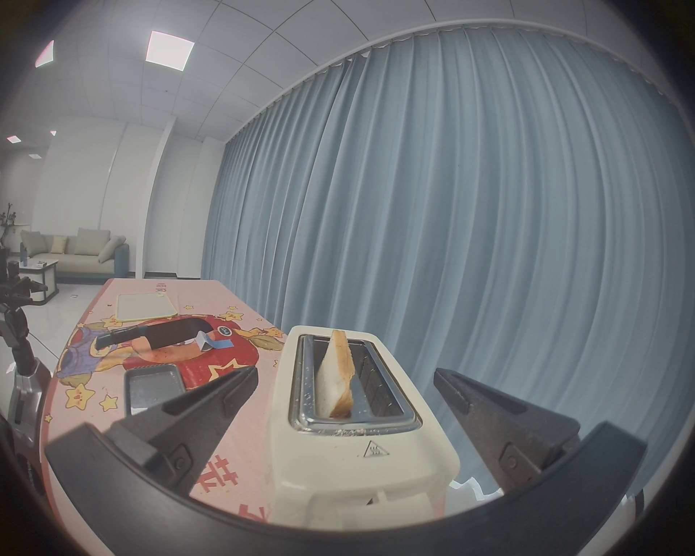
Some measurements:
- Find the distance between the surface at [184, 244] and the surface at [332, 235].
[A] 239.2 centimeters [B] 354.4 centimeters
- [B] 354.4 centimeters
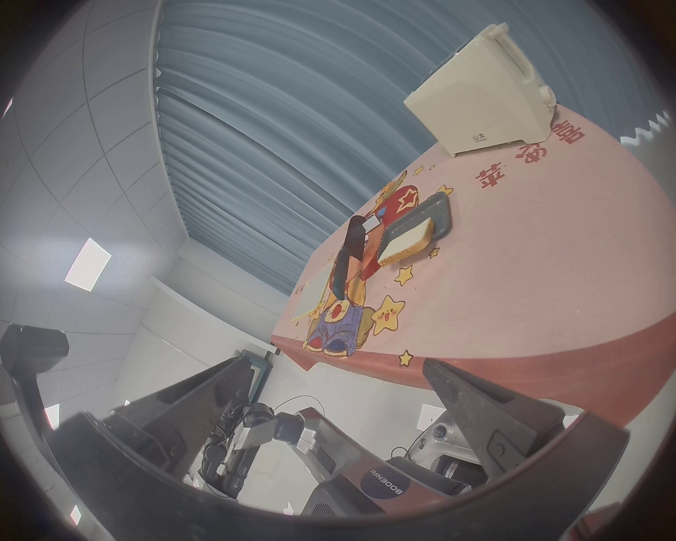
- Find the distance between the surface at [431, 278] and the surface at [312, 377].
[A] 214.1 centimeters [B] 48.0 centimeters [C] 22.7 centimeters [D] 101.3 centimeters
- [A] 214.1 centimeters
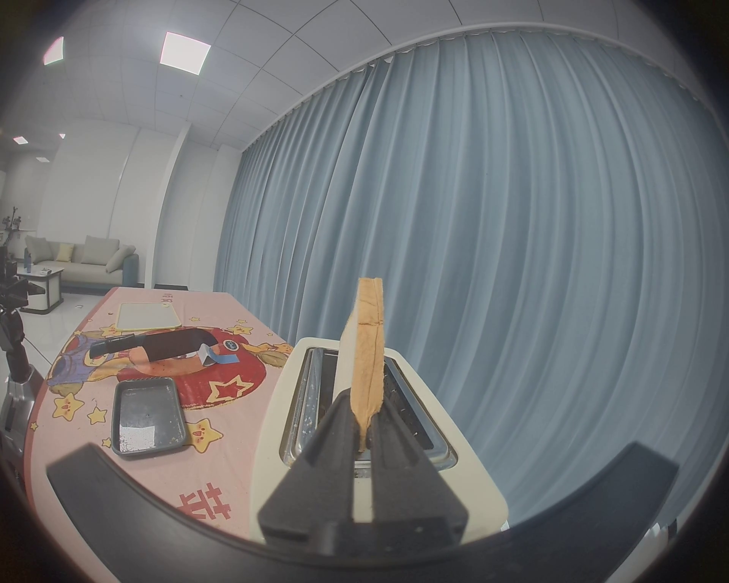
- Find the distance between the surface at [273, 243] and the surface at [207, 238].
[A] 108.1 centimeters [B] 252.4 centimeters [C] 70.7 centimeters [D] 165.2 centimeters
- [B] 252.4 centimeters
